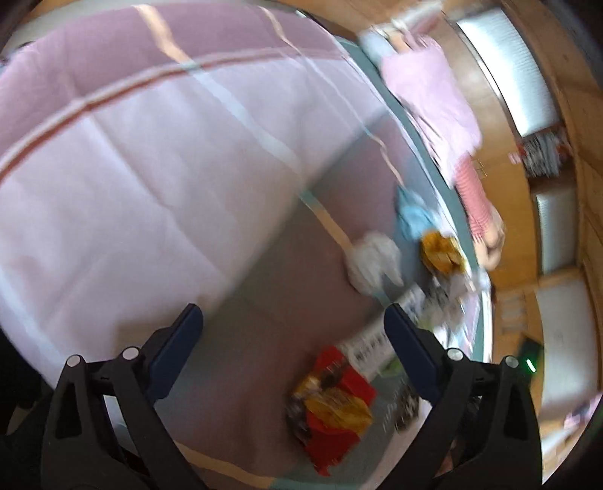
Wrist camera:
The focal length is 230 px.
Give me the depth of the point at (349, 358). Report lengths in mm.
Somewhere near 146 mm.
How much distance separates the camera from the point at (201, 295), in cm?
Its depth is about 11.5 cm.
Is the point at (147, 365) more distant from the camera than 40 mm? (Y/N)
Y
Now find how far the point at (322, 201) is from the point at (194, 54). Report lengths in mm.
Around 184 mm, point to point.
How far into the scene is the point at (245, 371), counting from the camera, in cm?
11.8 cm, roughly.
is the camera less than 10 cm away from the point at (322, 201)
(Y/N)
N
